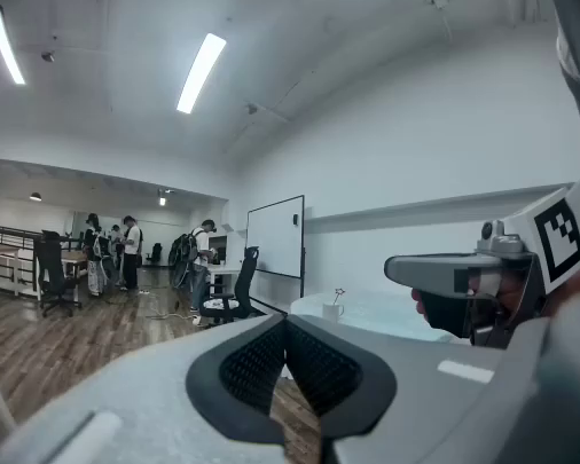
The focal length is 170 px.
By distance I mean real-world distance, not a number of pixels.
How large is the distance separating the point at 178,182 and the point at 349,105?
3.09m

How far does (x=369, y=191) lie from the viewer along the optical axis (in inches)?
59.05

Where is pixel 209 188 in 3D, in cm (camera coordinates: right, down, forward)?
(-165.4, -89.6, 329.2)

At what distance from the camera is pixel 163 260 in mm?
4775

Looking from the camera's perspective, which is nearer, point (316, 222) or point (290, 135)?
point (316, 222)

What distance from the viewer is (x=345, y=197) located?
168.9 cm

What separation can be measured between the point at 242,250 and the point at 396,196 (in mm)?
2774

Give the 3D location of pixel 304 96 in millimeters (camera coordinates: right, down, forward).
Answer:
(211, -1898, 2061)

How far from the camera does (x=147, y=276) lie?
4.47m

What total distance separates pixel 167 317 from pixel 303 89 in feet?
12.70

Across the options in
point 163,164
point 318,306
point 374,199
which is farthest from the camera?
point 163,164

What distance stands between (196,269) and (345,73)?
11.710ft

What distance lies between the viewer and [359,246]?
66.27 inches

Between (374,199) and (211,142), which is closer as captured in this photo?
(374,199)

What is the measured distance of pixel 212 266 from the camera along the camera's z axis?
3.13 meters

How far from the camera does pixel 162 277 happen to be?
4.66 m

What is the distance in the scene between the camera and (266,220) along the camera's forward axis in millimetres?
2408

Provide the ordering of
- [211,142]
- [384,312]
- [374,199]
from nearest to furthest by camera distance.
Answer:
1. [384,312]
2. [374,199]
3. [211,142]

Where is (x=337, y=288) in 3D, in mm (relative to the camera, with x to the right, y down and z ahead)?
(517, 611, 1803)

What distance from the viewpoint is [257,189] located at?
3.04 meters

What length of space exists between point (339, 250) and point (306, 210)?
24.41 inches

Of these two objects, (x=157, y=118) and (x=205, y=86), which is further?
(x=157, y=118)

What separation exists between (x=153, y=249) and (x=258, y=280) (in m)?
4.11
